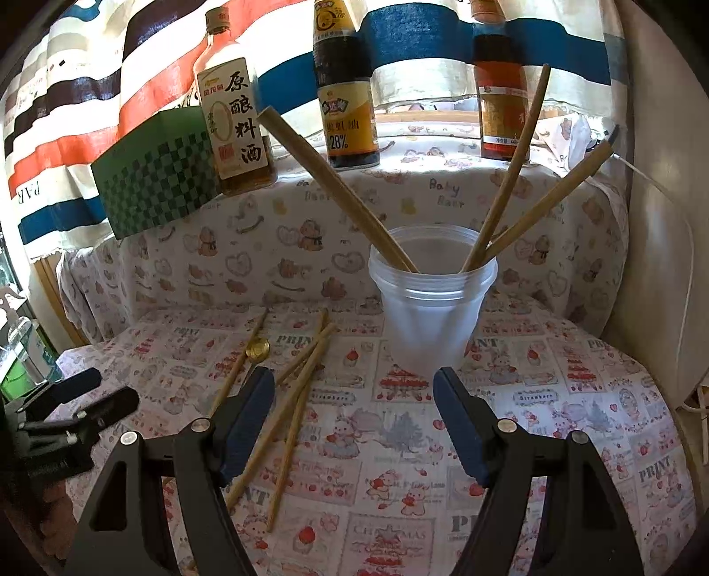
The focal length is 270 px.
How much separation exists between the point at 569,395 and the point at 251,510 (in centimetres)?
26.4

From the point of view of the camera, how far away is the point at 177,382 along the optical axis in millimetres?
241

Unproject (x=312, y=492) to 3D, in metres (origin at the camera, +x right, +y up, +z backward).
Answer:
(-0.028, -0.130, -0.147)

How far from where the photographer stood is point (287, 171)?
12.75 inches

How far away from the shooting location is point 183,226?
282 mm

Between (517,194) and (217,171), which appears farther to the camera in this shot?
(217,171)

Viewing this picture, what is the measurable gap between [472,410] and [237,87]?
1.090ft

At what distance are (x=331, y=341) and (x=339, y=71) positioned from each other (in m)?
0.284

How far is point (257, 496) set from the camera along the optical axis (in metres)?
0.144

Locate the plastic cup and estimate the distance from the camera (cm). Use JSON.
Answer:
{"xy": [432, 306], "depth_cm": 16.9}

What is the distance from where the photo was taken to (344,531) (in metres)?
0.122

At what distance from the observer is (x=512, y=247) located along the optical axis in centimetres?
26.2

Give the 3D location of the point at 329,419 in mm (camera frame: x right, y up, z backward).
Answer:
(-20, -94, -197)

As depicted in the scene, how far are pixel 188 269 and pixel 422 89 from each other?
1.137 feet

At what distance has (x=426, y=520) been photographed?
0.398 ft

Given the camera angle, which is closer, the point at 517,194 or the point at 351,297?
the point at 517,194

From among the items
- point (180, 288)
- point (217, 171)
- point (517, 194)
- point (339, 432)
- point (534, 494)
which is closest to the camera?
point (534, 494)

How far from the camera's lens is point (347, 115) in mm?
233
